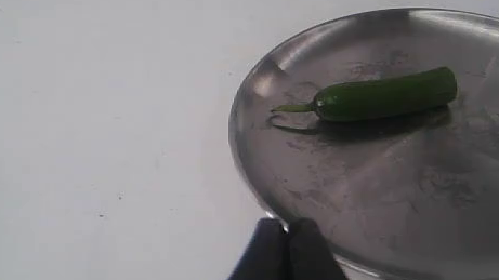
In this photo, the way the round steel plate at pixel (498, 203) must go, left or right, to reach the dark green vegetable is left.
In image terms, the vertical direction the round steel plate at pixel (498, 203) must move to reach the dark green vegetable is up.
